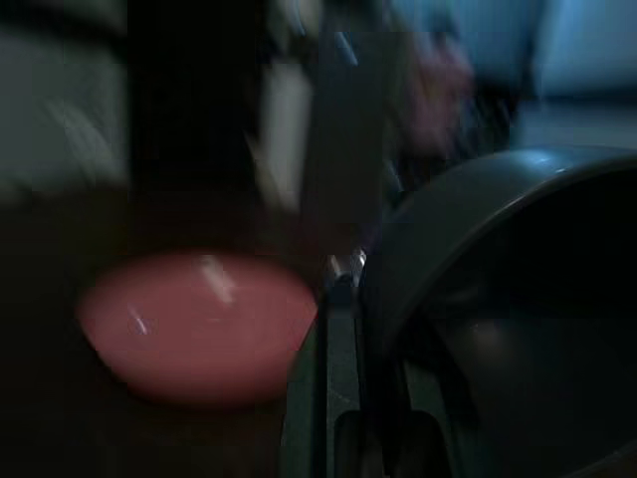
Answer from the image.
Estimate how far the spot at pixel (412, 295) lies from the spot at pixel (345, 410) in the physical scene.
It's about 21 mm.
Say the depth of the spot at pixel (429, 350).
73 mm, roughly.
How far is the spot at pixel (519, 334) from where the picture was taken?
Looks like 129 mm.
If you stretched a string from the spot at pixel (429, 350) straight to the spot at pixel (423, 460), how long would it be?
18 mm or so.
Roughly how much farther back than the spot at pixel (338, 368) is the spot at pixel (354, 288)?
Approximately 21 mm.
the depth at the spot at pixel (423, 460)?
65 mm from the camera.
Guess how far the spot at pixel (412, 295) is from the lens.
About 67 mm from the camera.
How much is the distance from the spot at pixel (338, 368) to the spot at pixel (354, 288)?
approx 24 mm
